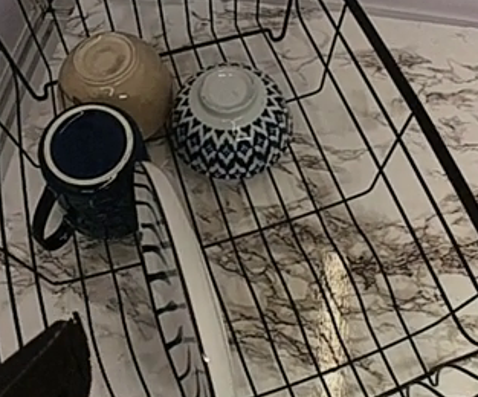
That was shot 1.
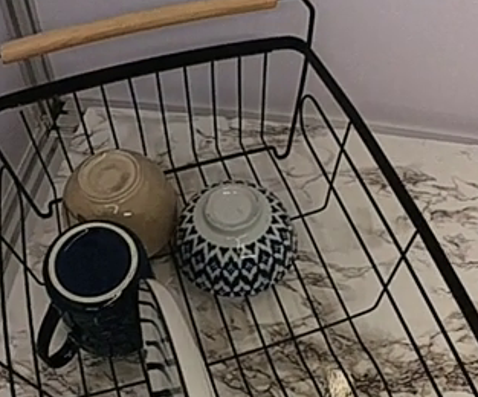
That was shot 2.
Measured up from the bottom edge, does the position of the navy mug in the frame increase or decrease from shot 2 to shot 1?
increase
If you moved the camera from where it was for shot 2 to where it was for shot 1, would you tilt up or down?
down
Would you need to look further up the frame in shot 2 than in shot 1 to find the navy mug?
no
